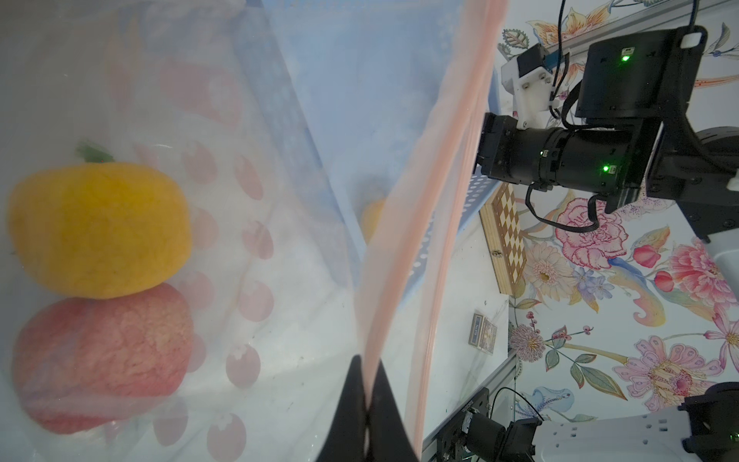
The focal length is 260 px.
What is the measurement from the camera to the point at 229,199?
201 mm

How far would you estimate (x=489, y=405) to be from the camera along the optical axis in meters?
0.576

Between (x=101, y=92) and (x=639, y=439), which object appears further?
(x=639, y=439)

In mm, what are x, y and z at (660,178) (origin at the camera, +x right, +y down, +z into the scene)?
(231, -34, 202)

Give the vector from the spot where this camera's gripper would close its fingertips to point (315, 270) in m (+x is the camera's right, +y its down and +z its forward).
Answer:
(-0.051, -0.008, 0.165)

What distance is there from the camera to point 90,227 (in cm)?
12.5

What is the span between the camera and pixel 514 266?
0.609m

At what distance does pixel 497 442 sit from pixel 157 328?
1.758 ft

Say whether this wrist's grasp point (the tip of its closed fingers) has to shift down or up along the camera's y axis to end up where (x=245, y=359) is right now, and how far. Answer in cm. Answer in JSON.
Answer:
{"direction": "down", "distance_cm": 5.4}

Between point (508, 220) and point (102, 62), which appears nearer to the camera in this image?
point (102, 62)

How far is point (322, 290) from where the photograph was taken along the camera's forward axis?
0.266m

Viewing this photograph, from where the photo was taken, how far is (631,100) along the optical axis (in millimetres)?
206

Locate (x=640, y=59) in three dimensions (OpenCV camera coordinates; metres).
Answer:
(0.209, -0.117, 0.196)

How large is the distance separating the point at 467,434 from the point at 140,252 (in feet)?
1.888

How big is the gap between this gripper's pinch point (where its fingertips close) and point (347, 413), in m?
0.028

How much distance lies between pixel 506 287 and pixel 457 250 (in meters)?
0.233

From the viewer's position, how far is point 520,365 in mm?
712

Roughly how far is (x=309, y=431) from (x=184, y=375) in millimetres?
142

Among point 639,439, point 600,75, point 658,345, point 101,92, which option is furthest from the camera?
point 658,345

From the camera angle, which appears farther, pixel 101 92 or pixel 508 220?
pixel 508 220

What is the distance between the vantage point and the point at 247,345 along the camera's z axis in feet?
0.710

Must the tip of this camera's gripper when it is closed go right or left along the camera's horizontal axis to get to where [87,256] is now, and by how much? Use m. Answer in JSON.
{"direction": "left", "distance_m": 0.136}

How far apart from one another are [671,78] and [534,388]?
0.743 meters

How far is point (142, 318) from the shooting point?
0.492 feet

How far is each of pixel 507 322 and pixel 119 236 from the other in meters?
0.760

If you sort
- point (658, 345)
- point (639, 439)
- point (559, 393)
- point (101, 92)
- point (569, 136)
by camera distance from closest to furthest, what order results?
point (101, 92), point (569, 136), point (639, 439), point (658, 345), point (559, 393)

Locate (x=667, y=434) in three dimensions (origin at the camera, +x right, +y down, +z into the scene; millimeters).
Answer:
(321, 209, 276)
